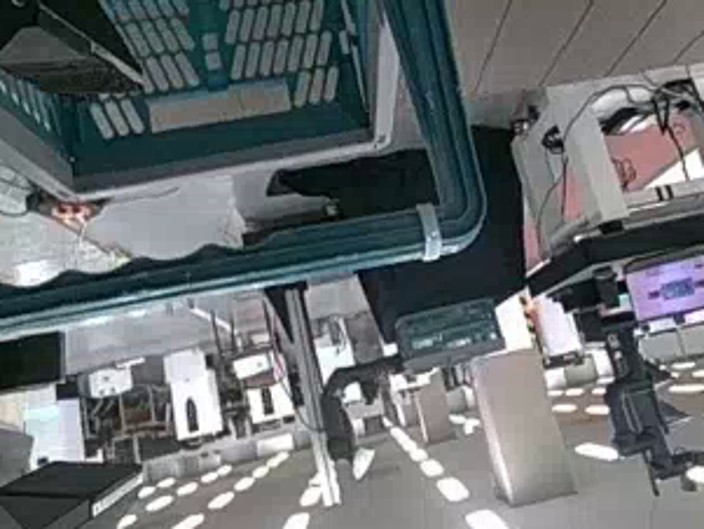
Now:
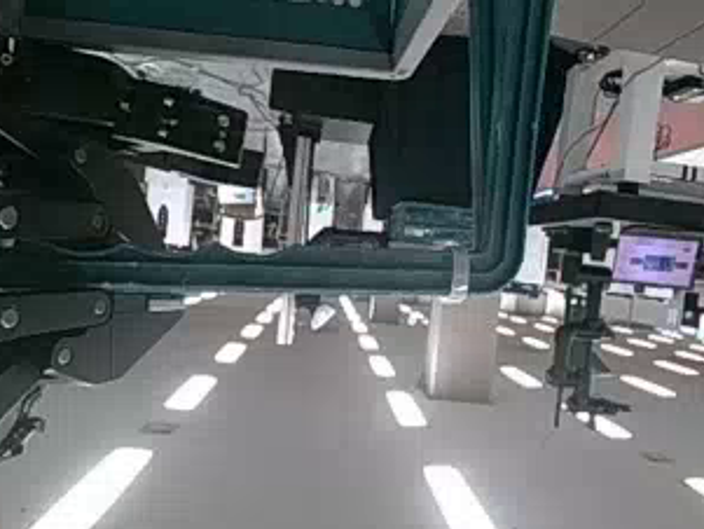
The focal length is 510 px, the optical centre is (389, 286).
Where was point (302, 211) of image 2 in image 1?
[310, 361]
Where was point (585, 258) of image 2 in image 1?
[602, 309]
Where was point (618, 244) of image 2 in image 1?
[627, 284]
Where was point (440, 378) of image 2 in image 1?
[516, 481]
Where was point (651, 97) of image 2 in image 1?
[593, 138]
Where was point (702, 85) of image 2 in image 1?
[638, 112]
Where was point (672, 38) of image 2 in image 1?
[551, 63]
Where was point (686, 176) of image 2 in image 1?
[663, 196]
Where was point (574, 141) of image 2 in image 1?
[543, 201]
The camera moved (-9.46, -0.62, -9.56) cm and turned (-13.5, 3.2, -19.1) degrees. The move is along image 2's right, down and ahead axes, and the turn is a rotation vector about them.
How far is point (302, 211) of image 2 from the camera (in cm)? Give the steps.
In image 1: (310, 361)
Lens distortion: small
Corrected for the turn = (310, 361) rotated by (13.5, -3.2, 19.1) degrees = (281, 207)
Disparity in x = 281 − 302 = -21 px
Pixels from centre = 281 − 389 = -108 px
Depth = (focal length × move right − pixels from centre × move ahead) / disparity = (510 × (-9.46) − (-108) × (-9.56)) / (-21) = (-4824.6 − 1032.48) / (-21) = -5857.08 / (-21) = 278.9 cm
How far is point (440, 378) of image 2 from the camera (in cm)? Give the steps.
In image 1: (516, 481)
Lens distortion: small
Corrected for the turn = (516, 481) rotated by (13.5, -3.2, 19.1) degrees = (433, 377)
Disparity in x = 433 − 440 = -7 px, too small to triangulate
Estimated depth ≈ 612.9 cm
